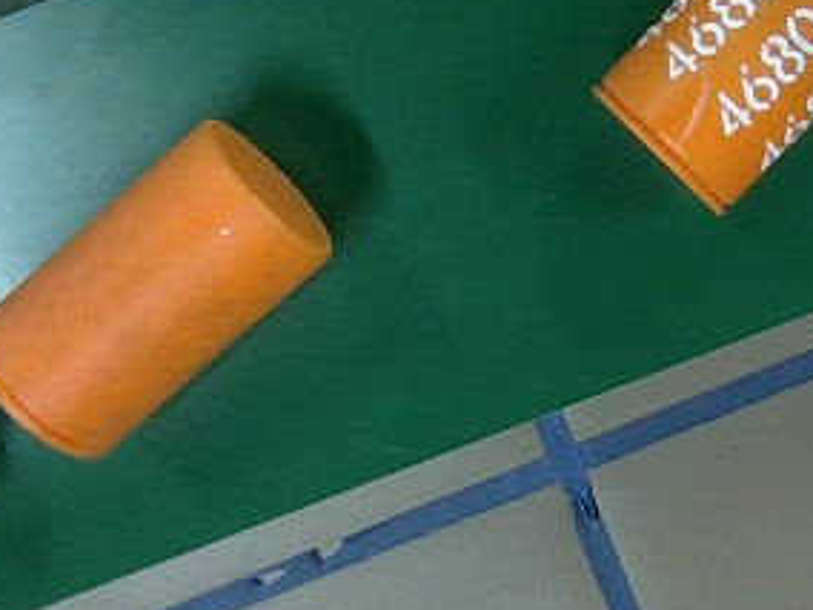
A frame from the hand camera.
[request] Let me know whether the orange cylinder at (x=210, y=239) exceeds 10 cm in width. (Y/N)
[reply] N.
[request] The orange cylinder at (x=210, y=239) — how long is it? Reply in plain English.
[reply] Roughly 8.8 cm at its longest.
